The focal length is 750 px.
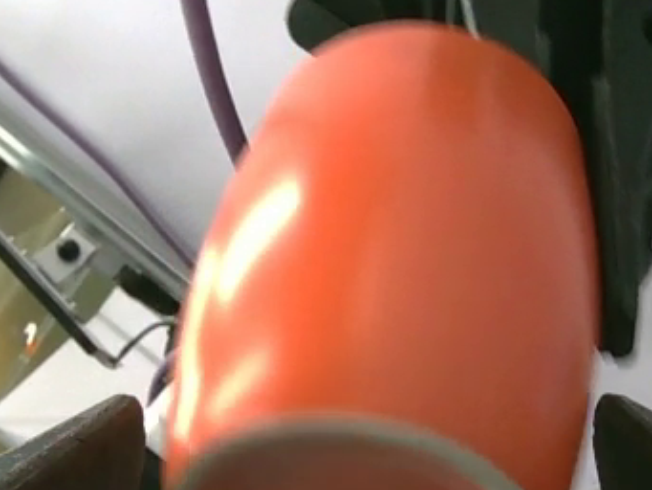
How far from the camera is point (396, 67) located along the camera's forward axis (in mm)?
153

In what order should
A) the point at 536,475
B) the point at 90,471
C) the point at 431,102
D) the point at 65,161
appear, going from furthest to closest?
the point at 65,161 > the point at 431,102 > the point at 90,471 > the point at 536,475

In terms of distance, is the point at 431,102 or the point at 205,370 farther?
the point at 431,102

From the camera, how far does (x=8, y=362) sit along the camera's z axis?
13.601 ft

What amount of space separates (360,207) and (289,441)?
39 millimetres

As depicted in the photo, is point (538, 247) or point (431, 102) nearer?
point (538, 247)

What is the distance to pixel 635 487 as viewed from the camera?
0.119 metres

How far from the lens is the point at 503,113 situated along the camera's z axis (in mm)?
144

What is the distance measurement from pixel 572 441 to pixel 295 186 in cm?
6.1

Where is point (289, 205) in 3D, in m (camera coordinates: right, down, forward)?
(-0.006, -0.006, 0.124)

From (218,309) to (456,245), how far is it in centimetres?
3.7

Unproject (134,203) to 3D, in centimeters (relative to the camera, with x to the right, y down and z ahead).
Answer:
(-19.1, -4.0, 77.7)

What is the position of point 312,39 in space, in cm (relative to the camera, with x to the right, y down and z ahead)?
(-0.5, -8.0, 30.2)

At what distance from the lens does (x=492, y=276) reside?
0.111 m

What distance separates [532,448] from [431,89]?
0.074 meters

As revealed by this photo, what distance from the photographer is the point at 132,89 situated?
2.370 ft

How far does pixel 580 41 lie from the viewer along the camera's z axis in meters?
0.198

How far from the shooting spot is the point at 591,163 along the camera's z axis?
168 mm

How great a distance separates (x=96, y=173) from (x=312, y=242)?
27.70 inches

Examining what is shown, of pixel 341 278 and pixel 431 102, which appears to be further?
pixel 431 102

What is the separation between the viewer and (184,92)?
706 mm

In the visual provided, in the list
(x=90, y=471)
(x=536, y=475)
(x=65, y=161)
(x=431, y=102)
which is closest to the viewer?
(x=536, y=475)

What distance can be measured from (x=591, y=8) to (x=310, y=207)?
118mm
